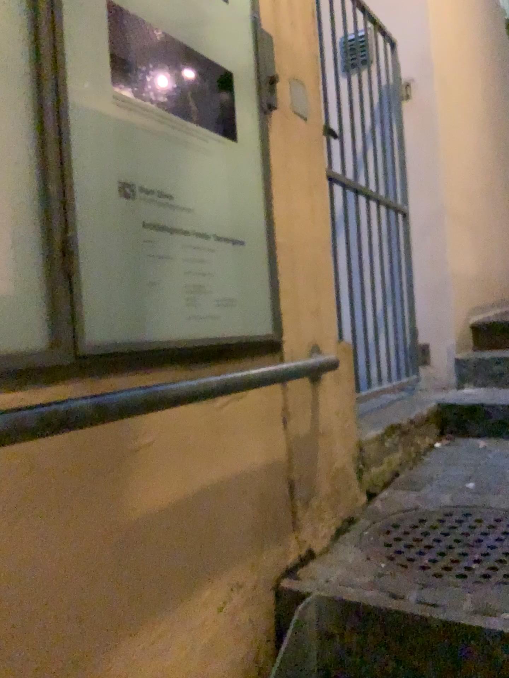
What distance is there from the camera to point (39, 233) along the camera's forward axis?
82 cm

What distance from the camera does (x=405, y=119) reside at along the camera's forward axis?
2865 millimetres

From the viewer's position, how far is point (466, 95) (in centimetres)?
398

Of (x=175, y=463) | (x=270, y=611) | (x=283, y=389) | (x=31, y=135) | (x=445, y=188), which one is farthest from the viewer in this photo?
(x=445, y=188)

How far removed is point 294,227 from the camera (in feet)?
4.77

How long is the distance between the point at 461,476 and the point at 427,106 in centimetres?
185

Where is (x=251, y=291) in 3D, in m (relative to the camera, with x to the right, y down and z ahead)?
(0.00, -0.09, 1.28)

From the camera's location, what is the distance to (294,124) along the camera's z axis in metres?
1.50

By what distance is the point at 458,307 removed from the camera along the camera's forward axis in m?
3.05

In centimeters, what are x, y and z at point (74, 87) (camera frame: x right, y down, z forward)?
(-28, -38, 88)

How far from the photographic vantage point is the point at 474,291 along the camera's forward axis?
3.12m

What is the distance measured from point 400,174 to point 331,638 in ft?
7.56

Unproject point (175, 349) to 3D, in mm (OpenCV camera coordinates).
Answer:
(-145, 33, 1056)

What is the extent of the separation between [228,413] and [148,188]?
477 millimetres

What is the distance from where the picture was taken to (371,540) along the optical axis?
149 cm

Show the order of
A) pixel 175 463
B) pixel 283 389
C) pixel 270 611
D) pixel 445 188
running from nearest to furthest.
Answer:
1. pixel 175 463
2. pixel 270 611
3. pixel 283 389
4. pixel 445 188

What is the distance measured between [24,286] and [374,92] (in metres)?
2.49

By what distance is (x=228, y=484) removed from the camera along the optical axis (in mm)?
1155

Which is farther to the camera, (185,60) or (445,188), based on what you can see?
(445,188)

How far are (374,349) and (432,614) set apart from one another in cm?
142

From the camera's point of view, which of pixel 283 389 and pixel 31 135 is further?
pixel 283 389

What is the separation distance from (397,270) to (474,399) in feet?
2.17

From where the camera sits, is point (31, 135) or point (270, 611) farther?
point (270, 611)
